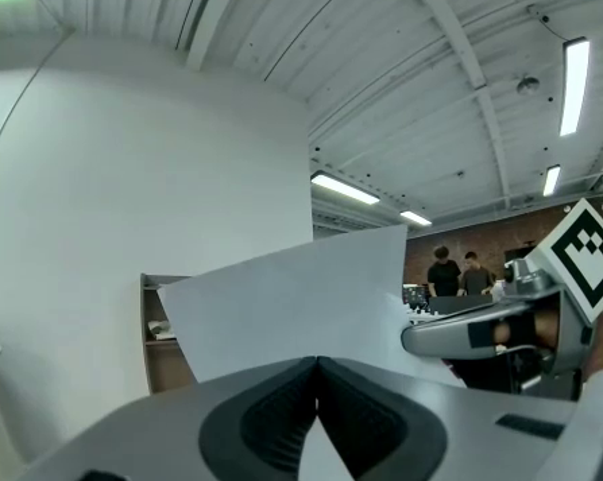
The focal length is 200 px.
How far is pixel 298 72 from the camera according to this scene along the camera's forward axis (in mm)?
1431

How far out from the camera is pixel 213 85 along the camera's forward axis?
3.889 ft

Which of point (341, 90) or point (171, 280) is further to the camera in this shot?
point (341, 90)

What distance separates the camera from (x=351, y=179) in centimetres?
305.2

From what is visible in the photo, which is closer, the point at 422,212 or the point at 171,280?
the point at 171,280

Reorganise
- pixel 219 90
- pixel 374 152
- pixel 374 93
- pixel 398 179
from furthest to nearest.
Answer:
1. pixel 398 179
2. pixel 374 152
3. pixel 374 93
4. pixel 219 90

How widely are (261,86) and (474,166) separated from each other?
312.6 centimetres

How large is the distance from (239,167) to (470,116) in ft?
7.86

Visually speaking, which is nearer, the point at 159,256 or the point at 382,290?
the point at 382,290

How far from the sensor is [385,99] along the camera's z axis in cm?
163.7

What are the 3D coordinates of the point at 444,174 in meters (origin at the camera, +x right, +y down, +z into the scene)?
(2.268, -1.111, 2.780)

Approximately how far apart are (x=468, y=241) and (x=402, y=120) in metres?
3.99

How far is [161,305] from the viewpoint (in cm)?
78.1

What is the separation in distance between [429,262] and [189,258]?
17.884ft

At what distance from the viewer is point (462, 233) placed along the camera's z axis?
4261mm

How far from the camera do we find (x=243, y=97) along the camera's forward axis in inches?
51.50

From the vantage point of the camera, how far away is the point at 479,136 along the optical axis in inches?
73.63

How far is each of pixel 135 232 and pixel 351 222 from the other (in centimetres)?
420.6

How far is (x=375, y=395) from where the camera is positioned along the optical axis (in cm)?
5.6

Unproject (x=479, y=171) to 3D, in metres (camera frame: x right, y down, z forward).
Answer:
(2.844, -1.188, 2.556)

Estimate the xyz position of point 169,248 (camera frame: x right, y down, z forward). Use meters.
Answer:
(-0.619, 0.029, 0.874)

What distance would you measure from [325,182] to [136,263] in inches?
76.57

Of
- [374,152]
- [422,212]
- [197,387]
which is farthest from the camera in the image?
[422,212]
